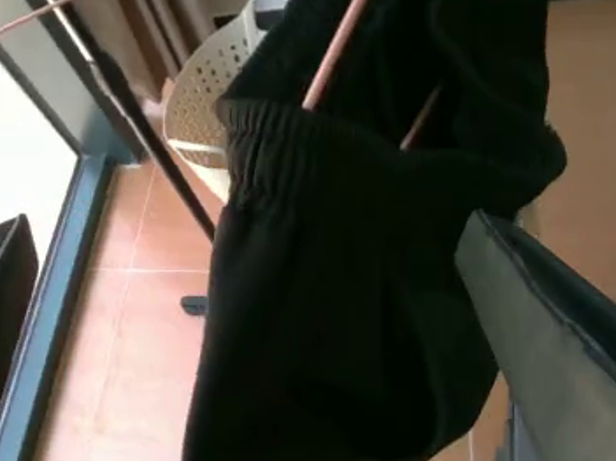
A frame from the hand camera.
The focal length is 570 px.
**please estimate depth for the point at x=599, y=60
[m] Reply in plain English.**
The camera is 1.56 meters from the point at x=599, y=60.

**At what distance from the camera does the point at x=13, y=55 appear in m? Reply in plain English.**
It's 1.37 meters away.

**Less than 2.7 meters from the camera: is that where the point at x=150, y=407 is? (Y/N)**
Y

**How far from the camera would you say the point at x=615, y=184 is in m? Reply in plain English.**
I'd say 1.39 meters.

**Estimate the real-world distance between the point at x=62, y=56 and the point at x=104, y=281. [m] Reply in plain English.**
I'd say 0.61 meters.

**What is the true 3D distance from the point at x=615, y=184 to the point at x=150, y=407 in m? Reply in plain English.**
Roughly 1.18 meters.

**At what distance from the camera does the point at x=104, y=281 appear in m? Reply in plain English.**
Maybe 1.54 meters.

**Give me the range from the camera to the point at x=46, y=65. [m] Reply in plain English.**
The camera is 1.40 meters from the point at x=46, y=65.

